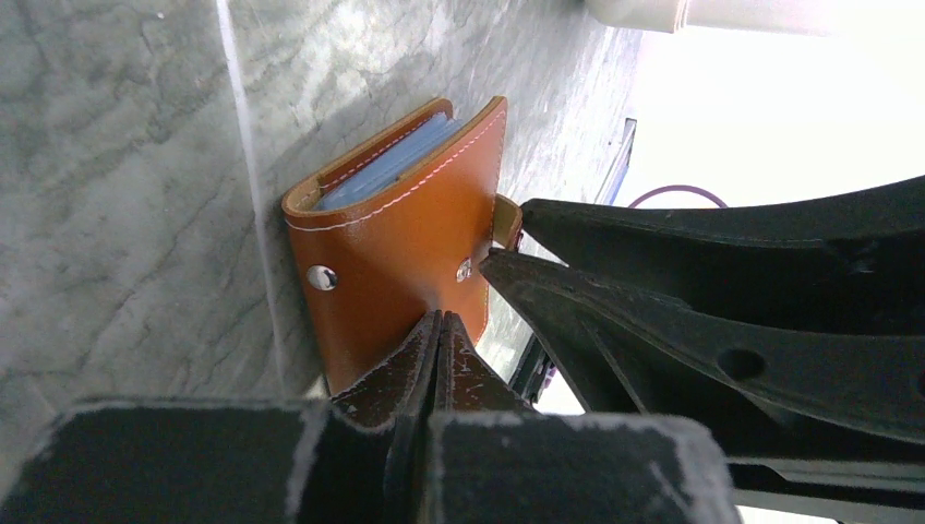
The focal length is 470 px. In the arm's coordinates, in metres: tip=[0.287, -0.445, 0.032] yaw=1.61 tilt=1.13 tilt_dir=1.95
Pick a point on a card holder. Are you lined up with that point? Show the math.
Card holder: pixel (389, 250)
Where the gripper would land if lowered straight down: (442, 320)
Error right in the picture ≈ -0.023 m
Error up in the picture ≈ 0.039 m
Picture right, in the arm's axes = (cos(yaw), sin(yaw)) = (cos(1.61), sin(1.61)) = (-0.039, 0.999)
Picture up, in the arm's axes = (-sin(yaw), cos(yaw)) = (-0.999, -0.039)
Move = error right × picture right + error up × picture up = -0.023 × (-0.039, 0.999) + 0.039 × (-0.999, -0.039) = (-0.038, -0.024) m
Target = tip + move = (0.287, -0.445) + (-0.038, -0.024) = (0.249, -0.469) m
Distance to move = √((-0.038)² + (-0.024)²) = 0.045 m
Lined up (within 0.02 m)? 0.045 ≥ 0.02, so no
